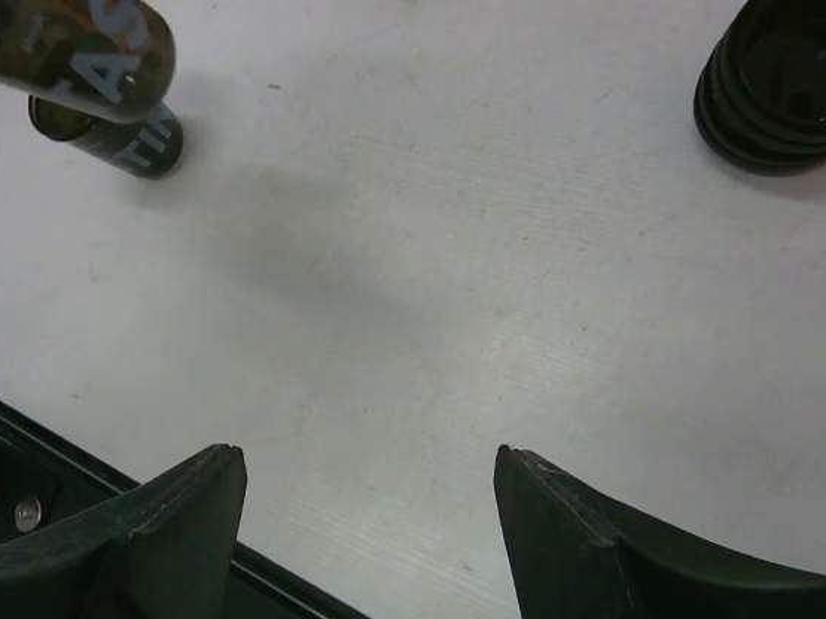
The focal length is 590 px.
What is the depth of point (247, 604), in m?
0.41
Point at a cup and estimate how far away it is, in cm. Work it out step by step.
Pixel: (143, 148)
Opposite edges: (42, 135), (182, 141)
Span in pixels = √((182 - 42)² + (141 - 135)²) = 140 px
True span ≈ 10.7 cm
Depth = focal length · true span / span in pixels = 590 · 10.7 / 140 = 45.1 cm
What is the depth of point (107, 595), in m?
0.07
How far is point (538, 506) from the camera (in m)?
0.11
